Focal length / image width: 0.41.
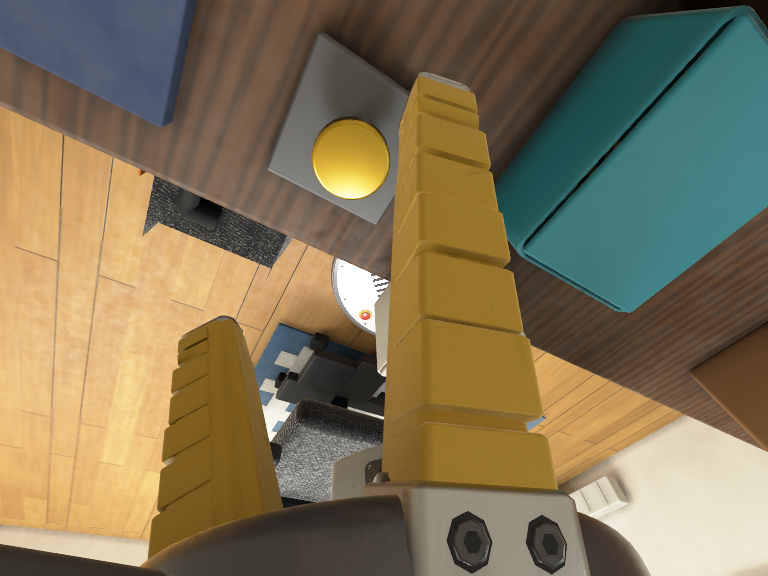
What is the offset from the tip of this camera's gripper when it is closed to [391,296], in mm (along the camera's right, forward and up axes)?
(7, -67, -1)

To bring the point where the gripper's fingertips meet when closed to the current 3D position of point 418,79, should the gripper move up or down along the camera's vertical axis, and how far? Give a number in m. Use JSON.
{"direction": "up", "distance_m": 0.053}

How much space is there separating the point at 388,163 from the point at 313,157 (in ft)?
0.216

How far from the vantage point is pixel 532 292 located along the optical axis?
513mm

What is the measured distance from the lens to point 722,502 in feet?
6.125

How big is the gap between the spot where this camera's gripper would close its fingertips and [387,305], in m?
0.317

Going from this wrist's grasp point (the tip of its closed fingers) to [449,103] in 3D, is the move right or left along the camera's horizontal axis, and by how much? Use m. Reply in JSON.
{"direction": "right", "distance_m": 0.022}

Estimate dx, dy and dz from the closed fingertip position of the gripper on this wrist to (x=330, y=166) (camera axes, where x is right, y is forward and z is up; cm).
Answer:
(-4.2, 15.5, 10.8)

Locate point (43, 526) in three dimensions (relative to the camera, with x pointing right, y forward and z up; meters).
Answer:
(-2.601, 2.557, -1.822)

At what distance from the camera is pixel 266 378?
5.483ft

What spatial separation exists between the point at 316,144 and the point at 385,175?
6.5 centimetres

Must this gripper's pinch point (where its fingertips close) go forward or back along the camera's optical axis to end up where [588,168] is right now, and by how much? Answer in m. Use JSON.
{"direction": "forward", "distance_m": 0.140}

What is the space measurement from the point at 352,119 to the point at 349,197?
66mm

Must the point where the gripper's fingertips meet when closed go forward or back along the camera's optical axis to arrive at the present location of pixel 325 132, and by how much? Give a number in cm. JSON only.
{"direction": "forward", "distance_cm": 13.9}

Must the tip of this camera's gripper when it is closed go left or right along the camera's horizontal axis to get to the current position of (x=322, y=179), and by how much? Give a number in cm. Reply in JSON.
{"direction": "left", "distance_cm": 5.0}

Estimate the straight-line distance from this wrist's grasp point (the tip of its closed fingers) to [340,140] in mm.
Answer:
193

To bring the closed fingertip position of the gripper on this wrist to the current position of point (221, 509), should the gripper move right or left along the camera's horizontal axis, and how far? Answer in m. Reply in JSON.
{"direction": "left", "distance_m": 0.032}

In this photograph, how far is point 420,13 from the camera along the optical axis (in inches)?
12.13

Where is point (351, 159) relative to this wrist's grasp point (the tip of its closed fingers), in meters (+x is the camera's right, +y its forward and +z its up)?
(-0.023, 0.153, 0.114)

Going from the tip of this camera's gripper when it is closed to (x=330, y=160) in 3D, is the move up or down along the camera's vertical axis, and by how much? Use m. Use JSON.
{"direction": "up", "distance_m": 0.113}
